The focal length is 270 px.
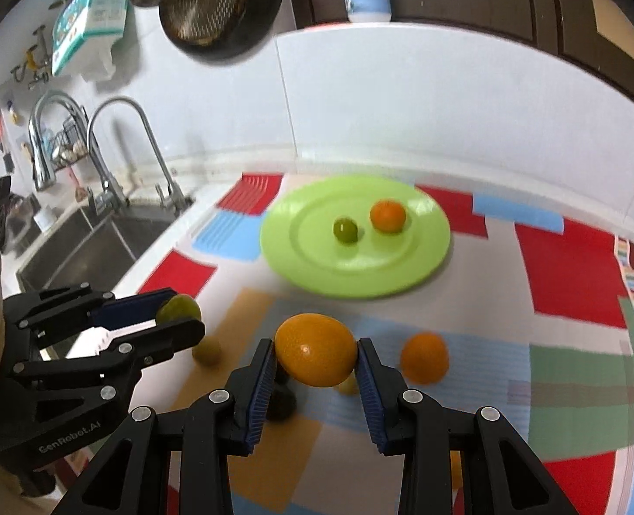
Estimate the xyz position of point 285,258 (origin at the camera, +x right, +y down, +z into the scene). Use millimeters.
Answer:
(-33, 1, 284)

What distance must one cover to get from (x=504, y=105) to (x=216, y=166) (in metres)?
0.494

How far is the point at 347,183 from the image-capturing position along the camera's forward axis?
1.235ft

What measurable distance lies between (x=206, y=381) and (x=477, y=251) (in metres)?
0.317

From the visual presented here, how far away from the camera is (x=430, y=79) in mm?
263

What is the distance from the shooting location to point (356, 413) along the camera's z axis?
174 mm

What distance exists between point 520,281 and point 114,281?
0.570m

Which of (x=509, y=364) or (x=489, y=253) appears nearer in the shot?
(x=509, y=364)

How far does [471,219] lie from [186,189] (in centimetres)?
52.5

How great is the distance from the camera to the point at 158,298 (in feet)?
0.465

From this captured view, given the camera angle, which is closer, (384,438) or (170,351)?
(384,438)

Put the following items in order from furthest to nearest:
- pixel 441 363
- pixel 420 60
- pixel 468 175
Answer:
pixel 468 175
pixel 420 60
pixel 441 363

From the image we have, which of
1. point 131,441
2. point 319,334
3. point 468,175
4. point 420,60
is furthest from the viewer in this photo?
point 468,175

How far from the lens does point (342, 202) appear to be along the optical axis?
36.0 cm

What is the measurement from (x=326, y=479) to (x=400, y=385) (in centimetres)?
12.8

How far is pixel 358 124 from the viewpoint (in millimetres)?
348

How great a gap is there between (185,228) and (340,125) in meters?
0.287

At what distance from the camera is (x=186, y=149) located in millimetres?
488

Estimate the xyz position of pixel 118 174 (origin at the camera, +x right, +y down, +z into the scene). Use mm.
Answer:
(-598, -262, 623)

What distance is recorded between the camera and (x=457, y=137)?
0.302 m

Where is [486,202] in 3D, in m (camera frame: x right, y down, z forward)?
(0.238, -0.080, 0.318)

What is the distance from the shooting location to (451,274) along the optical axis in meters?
0.257

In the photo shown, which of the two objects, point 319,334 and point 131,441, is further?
point 319,334
